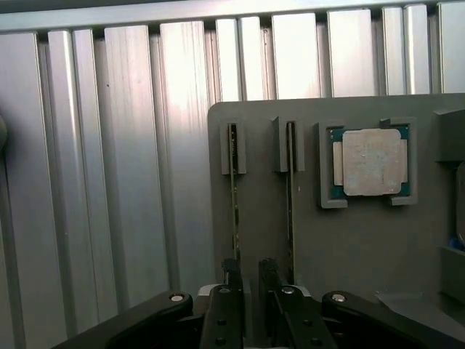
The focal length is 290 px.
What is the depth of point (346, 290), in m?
0.203
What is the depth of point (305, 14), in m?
0.204
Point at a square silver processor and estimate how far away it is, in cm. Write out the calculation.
Location: (373, 166)
Endpoints: (373, 129), (373, 195)
Size in pixels = 195 - 129 = 66 px
True size ~ 4.3 cm
Depth = focal length * true size / size in pixels = 290 * 4.3 / 66 = 18.9 cm
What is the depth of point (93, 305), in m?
0.212
